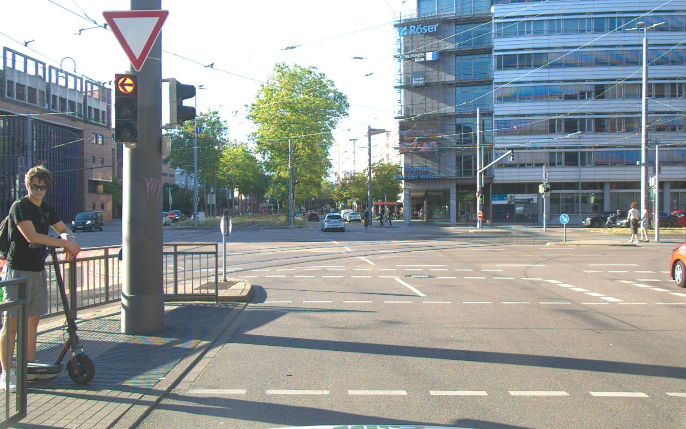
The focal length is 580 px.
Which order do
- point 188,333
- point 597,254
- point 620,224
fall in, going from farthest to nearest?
point 620,224, point 597,254, point 188,333

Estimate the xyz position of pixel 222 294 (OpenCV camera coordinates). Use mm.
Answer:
(-2209, 1401, 10134)

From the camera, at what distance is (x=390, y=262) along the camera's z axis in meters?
17.7

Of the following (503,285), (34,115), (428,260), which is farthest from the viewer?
(34,115)

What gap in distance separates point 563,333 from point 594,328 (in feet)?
2.13

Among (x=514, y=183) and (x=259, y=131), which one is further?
(x=259, y=131)

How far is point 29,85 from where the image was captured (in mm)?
71523

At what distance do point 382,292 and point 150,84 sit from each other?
5.90 m

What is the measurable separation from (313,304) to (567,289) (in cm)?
566

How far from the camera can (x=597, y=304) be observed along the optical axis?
10.1 meters

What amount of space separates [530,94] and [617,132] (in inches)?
373

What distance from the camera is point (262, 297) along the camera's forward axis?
34.6ft

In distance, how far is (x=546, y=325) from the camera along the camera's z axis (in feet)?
26.5

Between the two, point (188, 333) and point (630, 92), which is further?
point (630, 92)

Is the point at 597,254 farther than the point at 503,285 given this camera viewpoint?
Yes

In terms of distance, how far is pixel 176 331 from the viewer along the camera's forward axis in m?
7.47

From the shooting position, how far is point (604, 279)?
13.8 m

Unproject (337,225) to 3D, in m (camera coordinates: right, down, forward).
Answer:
(-0.85, 1.07, 45.71)

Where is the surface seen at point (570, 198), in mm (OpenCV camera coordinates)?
(24937, -1299, 64951)

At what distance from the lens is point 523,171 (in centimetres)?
5999

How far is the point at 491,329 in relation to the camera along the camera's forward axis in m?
7.71

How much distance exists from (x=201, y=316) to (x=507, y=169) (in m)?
55.4

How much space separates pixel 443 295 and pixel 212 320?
4.57m
